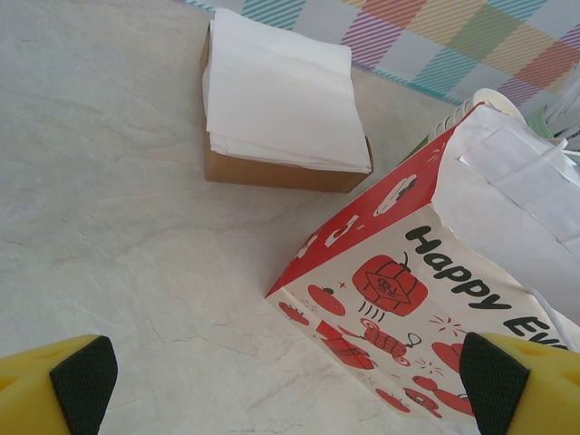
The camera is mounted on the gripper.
Prompt: What's nearer the camera in this picture, the spot at pixel (252, 38) or the spot at pixel (181, 329)? Return JSON.
Response: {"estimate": "spot at pixel (181, 329)"}

Prompt: What's nearer the camera in this picture, the spot at pixel (275, 302) or the spot at pixel (189, 34)? Return JSON.
Response: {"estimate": "spot at pixel (275, 302)"}

Prompt: From the spot at pixel (275, 302), how far is the spot at pixel (189, 34), in centimetres? Return JSON.
Response: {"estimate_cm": 39.6}

Prompt: Give the depth of the spot at pixel (136, 381) relative to the camera. [centimetres] Return JSON.
Response: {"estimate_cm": 31.7}

Prompt: dist the spot at pixel (181, 329) to the spot at pixel (194, 350), in centimetres? Return JSON.
Response: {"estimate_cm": 2.4}

Prompt: Camera distance of the spot at pixel (194, 350), in centimetres? Return JSON.
Response: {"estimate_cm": 34.6}

